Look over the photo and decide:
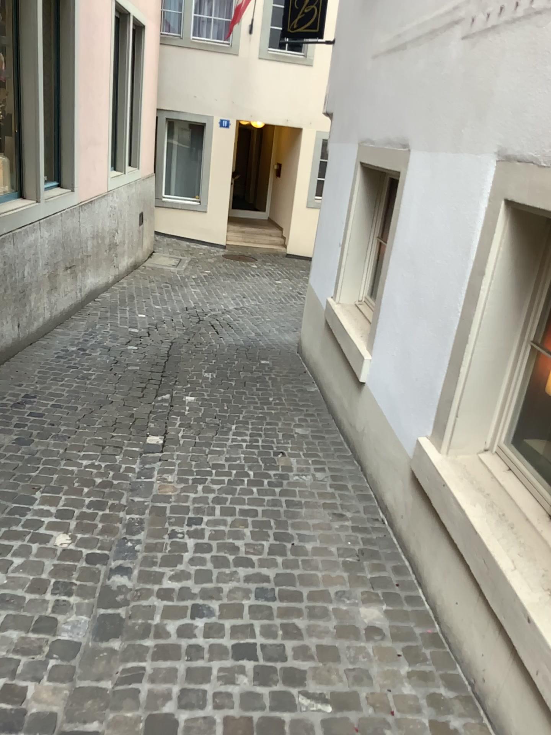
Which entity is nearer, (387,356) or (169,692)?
(169,692)

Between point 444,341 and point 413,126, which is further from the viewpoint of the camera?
point 413,126

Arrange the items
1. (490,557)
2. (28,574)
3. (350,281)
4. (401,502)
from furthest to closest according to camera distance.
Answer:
(350,281) > (401,502) > (28,574) > (490,557)

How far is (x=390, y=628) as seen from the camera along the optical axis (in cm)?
228

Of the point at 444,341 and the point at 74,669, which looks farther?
the point at 444,341

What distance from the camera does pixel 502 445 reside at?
8.20 ft

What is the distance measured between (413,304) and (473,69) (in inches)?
41.7

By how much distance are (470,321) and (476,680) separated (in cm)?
126

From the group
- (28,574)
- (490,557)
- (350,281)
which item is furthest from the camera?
(350,281)

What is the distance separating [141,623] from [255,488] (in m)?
1.17

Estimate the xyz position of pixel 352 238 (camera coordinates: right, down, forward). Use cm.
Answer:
(62, -96, 481)

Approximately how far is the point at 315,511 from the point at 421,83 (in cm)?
225

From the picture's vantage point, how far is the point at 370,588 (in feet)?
8.20

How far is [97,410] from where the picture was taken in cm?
415

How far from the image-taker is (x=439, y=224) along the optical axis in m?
2.74

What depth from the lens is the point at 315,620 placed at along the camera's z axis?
90.3 inches

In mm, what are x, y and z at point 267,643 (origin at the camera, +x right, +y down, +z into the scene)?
(-27, 1011, 2158)

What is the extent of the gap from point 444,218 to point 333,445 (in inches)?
70.8

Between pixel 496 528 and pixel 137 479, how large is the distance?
1912 millimetres

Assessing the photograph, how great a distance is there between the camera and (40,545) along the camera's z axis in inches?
101

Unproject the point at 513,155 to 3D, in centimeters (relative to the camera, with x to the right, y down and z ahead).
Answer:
(82, -70, 208)

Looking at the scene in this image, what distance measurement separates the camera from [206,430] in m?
4.00

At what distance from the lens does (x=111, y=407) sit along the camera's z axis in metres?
4.23
